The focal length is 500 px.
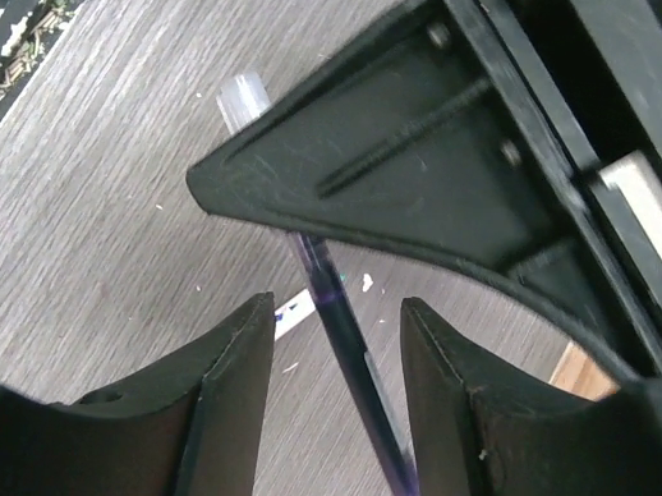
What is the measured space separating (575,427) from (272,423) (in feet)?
0.851

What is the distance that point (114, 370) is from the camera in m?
0.241

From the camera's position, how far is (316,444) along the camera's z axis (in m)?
0.298

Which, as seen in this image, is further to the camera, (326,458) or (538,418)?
(326,458)

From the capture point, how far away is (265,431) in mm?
281

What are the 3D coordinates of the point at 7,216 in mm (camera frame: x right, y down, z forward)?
(-136, -13, 212)

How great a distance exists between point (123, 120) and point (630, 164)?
20.3 centimetres

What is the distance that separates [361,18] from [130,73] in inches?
4.77

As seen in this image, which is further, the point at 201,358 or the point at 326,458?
the point at 326,458

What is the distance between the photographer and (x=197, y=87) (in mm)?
236

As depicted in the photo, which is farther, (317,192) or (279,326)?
(279,326)

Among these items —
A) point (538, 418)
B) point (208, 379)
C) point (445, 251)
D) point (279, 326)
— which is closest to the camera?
point (538, 418)

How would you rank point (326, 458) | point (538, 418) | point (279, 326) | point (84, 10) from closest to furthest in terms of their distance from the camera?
point (538, 418), point (84, 10), point (279, 326), point (326, 458)

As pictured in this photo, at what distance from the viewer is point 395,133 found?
0.382 feet

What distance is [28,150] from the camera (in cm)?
21.1

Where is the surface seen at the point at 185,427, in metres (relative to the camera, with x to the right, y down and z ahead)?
(-0.020, 0.025, 0.071)

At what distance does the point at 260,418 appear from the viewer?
13.2cm

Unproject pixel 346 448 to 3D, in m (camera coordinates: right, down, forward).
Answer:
(0.010, 0.123, 0.308)

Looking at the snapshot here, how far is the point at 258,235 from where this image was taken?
0.855 feet

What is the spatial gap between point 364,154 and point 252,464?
0.080 metres

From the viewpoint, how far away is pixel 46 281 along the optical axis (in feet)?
0.729

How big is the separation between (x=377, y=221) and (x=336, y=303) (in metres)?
0.029
